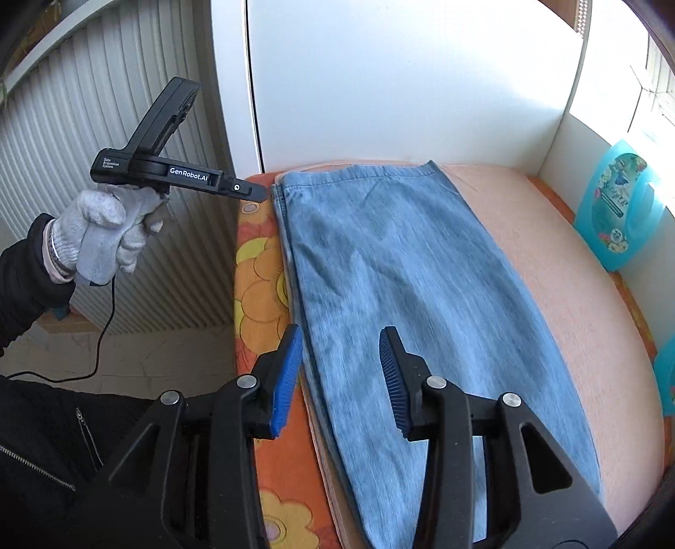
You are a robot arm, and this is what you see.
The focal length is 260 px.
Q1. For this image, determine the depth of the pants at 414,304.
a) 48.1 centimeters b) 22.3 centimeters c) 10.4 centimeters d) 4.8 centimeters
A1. b)

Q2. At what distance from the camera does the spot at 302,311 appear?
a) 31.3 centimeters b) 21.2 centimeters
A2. b)

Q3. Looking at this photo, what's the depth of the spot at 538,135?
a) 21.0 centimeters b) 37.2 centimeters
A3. b)

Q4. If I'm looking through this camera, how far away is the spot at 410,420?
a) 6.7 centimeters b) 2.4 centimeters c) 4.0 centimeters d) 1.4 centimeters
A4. a)

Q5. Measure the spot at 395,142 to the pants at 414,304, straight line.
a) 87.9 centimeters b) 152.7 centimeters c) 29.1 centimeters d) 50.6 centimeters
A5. c)

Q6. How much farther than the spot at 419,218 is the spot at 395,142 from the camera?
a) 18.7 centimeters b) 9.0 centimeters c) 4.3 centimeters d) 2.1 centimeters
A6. b)

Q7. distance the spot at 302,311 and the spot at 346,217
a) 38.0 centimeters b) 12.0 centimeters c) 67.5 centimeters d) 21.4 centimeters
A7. b)

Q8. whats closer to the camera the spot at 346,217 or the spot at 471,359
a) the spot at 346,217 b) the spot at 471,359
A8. b)

